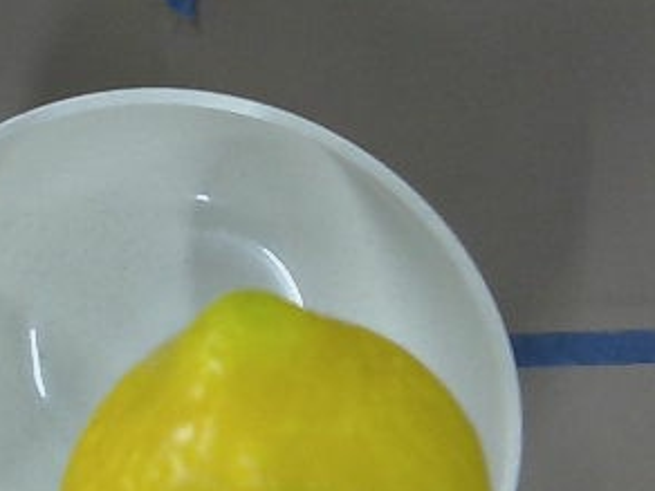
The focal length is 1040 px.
Input: Is the camera more than 0.29 meters away from the spot at pixel (384, 344)?
[A] No [B] Yes
Output: A
Input: Can you tell how far the spot at pixel (299, 1) is from the camera?
[A] 0.272 meters [B] 0.152 meters
Output: A
Input: the depth at the spot at pixel (203, 483)?
[A] 0.056 meters [B] 0.271 meters [C] 0.123 meters [D] 0.596 meters
Output: C
Input: What is the depth value of the spot at pixel (232, 178)?
[A] 0.278 meters [B] 0.151 meters
Output: A
